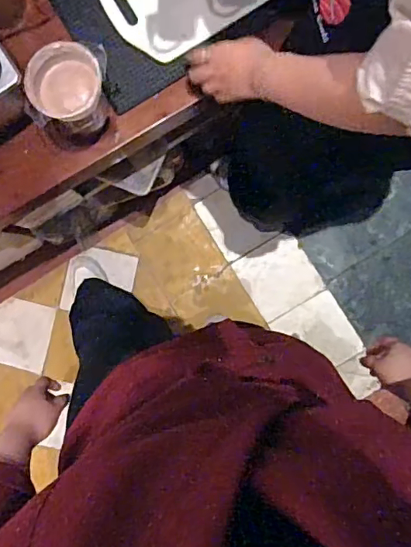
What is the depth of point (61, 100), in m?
0.67
